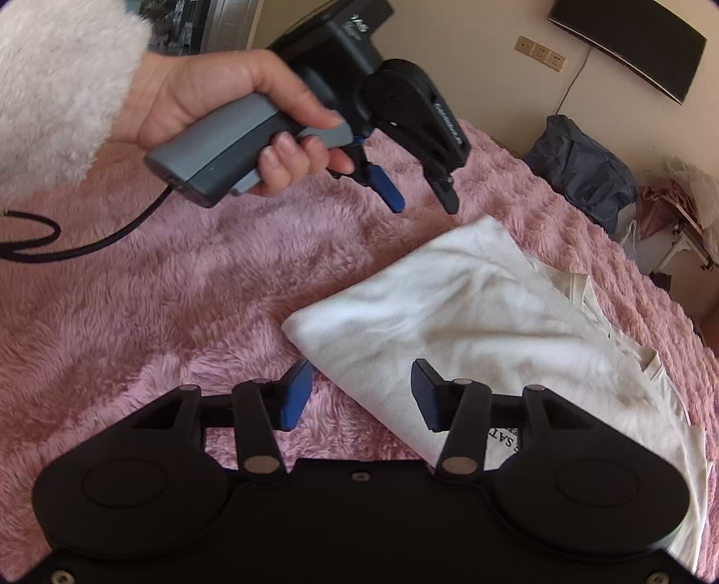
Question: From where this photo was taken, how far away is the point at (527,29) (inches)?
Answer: About 46.1 in

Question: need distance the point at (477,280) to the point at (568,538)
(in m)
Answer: About 0.294 m

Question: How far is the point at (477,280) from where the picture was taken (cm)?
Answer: About 31.2 cm

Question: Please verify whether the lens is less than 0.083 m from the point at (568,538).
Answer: Yes

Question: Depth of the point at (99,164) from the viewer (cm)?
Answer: About 26.6 cm

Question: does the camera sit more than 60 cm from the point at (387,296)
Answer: No

